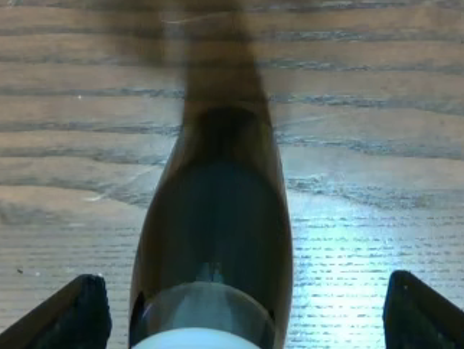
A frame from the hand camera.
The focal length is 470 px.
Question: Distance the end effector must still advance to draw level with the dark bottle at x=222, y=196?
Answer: 0.018 m

